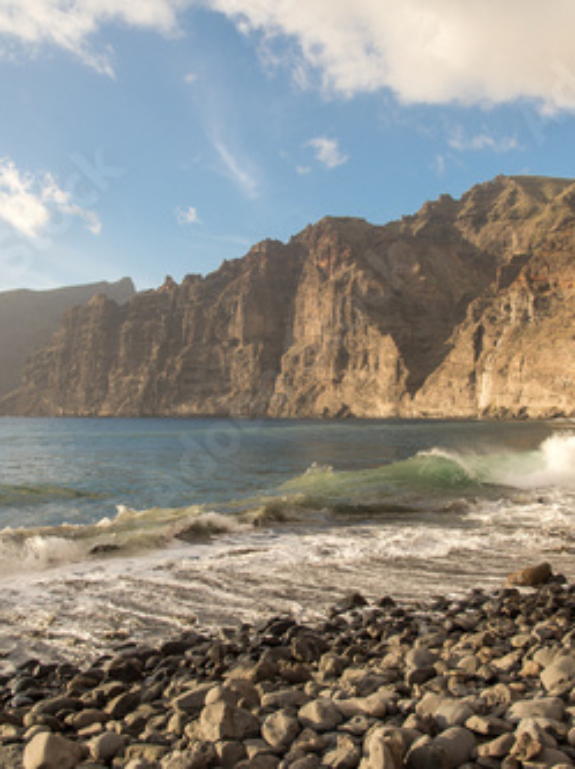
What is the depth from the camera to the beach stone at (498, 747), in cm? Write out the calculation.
Edge pixels: (477, 756), (514, 739)
Physical size across the line of sight ≈ 28.2 cm
Size in the image = √((514 - 477)² + (756 - 739)²) = 41 px
Focal length ≈ 560 px
Depth = focal length · physical size / size in the image = 560 · 28.2 / 41 = 385.2 cm
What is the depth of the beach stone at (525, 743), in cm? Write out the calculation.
Edge pixels: (510, 749), (544, 749)
Physical size across the line of sight ≈ 23.0 cm
Size in the image = 544 - 510 = 34 px
Depth = focal length · physical size / size in the image = 560 · 23.0 / 34 = 378.8 cm
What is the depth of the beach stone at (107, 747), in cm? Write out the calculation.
Edge pixels: (89, 756), (127, 737)
Physical size across the line of sight ≈ 32.9 cm
Size in the image = √((127 - 89)² + (756 - 737)²) = 42 px
Depth = focal length · physical size / size in the image = 560 · 32.9 / 42 = 438.7 cm
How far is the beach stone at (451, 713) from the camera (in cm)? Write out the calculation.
Edge pixels: (433, 713), (474, 713)
Physical size across the line of sight ≈ 32.2 cm
Size in the image = 474 - 433 = 41 px
Depth = focal length · physical size / size in the image = 560 · 32.2 / 41 = 439.8 cm
